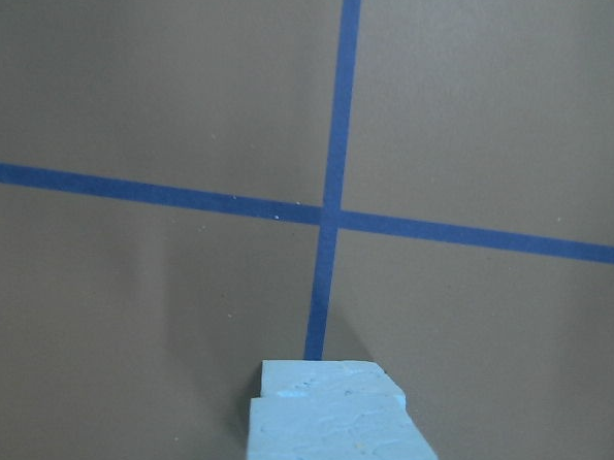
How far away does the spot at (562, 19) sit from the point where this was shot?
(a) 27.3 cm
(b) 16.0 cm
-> (a) 27.3 cm
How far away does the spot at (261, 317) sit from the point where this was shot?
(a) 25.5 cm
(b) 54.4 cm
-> (a) 25.5 cm
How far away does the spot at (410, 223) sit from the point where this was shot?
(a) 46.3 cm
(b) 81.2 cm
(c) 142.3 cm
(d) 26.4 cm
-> (d) 26.4 cm
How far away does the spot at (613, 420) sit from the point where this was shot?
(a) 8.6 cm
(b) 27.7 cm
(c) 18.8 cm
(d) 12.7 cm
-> (b) 27.7 cm
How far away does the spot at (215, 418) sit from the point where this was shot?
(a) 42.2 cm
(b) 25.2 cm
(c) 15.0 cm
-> (b) 25.2 cm
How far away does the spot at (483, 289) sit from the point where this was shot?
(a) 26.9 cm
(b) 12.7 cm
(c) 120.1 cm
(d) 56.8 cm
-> (a) 26.9 cm
